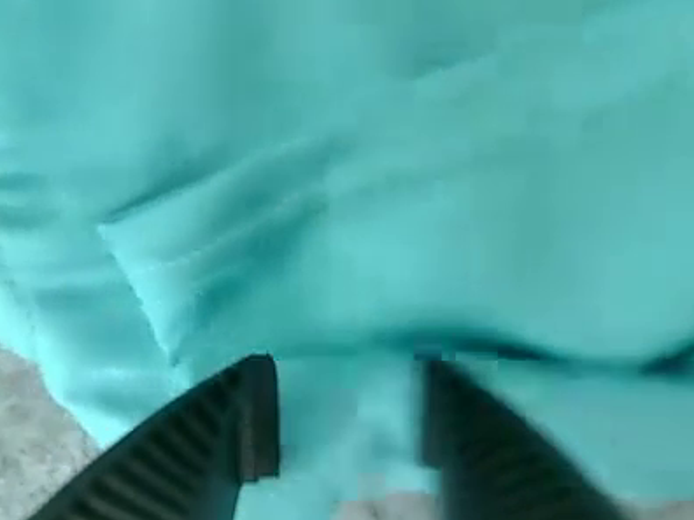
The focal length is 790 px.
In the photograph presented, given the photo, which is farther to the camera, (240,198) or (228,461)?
(240,198)

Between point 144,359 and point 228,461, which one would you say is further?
point 144,359

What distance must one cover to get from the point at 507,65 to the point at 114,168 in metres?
0.068

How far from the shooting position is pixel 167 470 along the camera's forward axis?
0.102 metres

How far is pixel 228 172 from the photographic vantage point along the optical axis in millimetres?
133

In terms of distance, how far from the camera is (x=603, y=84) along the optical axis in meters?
0.133

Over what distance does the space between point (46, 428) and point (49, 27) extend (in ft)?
0.290

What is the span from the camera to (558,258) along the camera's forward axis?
13.3cm

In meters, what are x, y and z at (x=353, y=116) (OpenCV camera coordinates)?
(0.001, -0.025, 0.135)

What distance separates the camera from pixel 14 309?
131mm

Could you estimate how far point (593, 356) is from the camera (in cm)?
13.6

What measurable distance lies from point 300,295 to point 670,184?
0.065 metres

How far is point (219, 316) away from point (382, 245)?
3.1 cm

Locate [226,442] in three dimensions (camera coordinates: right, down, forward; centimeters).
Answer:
(-1.7, 2.5, 11.0)

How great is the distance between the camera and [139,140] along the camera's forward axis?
0.424ft

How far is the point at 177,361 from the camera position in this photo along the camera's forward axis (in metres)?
0.140

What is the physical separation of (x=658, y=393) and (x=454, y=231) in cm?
4.5

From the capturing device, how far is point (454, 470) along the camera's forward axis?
104 mm

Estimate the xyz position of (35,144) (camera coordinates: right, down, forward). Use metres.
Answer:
(-0.049, -0.018, 0.123)

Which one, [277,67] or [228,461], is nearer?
[228,461]

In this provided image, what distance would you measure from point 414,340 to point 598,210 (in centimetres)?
3.8
